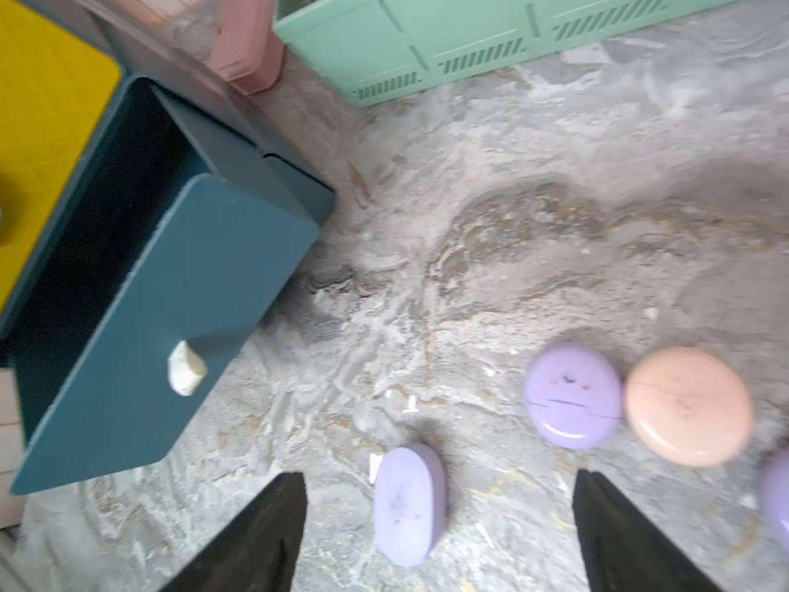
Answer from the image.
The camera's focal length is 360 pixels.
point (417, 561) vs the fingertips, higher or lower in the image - lower
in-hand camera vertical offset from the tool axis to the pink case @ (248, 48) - 123 mm up
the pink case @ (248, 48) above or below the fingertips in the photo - above
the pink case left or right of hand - left
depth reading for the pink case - 363 mm
